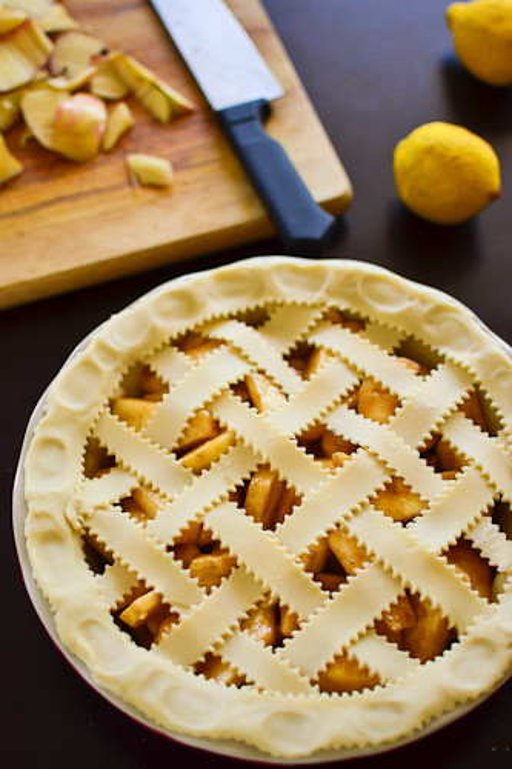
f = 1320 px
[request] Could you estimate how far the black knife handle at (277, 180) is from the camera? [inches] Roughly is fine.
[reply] Somewhere near 33 in.
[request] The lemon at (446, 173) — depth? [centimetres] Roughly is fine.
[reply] That's 83 cm.
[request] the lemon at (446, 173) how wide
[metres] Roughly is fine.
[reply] Somewhere near 0.06 m.
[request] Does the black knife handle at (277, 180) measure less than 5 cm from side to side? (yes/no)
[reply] Yes
